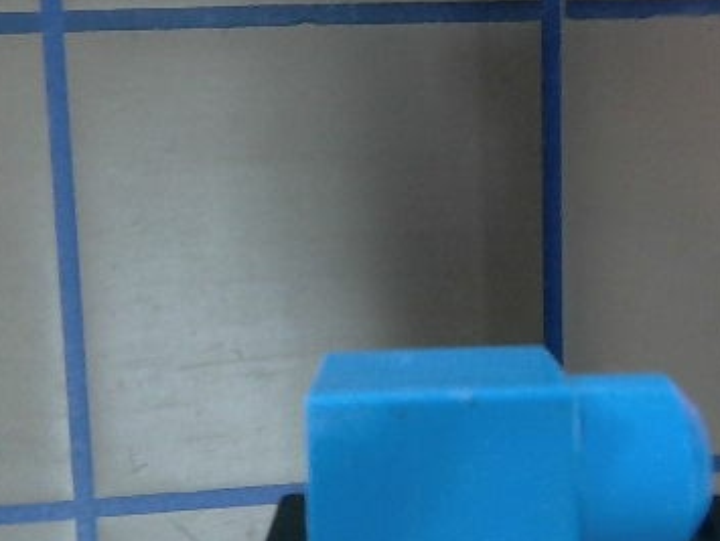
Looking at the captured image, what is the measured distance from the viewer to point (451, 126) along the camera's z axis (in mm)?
465

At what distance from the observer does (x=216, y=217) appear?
474 mm

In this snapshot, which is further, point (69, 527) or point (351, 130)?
point (69, 527)

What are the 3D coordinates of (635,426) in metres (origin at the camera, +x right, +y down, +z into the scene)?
(0.041, 0.023, 0.138)

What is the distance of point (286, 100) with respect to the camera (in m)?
0.462

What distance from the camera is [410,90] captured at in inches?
18.17

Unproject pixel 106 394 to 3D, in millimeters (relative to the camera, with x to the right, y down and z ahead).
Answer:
(-126, 61, 491)

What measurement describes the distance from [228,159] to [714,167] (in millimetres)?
248

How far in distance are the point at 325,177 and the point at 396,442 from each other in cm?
34.5

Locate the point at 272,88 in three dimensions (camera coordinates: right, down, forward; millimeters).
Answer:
(-43, -90, 461)

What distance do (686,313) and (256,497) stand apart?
243mm

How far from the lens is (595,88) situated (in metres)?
0.461

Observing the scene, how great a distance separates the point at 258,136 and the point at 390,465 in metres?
0.350

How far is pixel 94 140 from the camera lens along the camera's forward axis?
1.530 feet

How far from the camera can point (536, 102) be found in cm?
46.3

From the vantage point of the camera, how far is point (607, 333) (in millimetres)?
487

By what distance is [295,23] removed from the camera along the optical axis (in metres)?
0.455

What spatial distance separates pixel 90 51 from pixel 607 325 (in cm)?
29.2

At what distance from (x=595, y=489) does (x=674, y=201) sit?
0.367m

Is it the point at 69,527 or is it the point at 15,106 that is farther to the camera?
the point at 69,527

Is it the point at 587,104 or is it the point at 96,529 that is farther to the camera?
the point at 96,529
